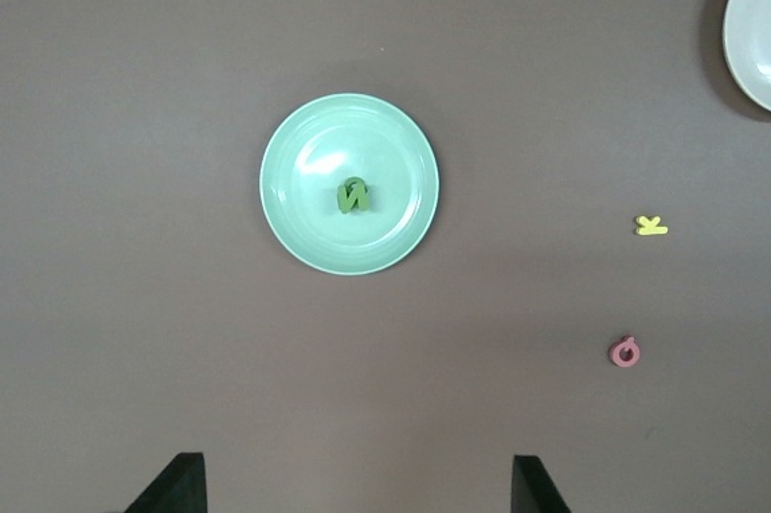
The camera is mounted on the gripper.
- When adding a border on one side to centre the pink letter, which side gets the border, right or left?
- right
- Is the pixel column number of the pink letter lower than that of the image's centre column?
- no
